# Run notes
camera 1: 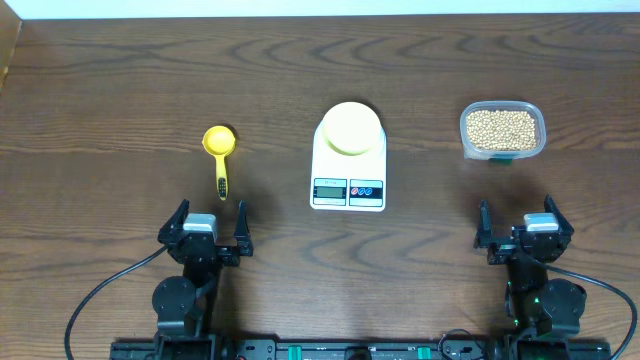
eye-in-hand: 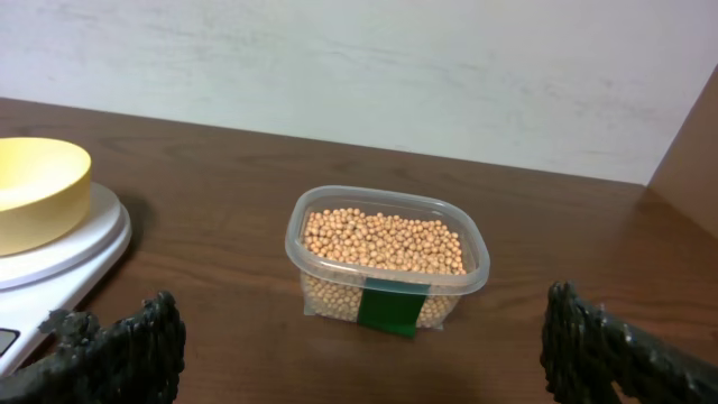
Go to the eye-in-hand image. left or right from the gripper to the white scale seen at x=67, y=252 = left
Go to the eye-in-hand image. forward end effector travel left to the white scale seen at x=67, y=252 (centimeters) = 15.9
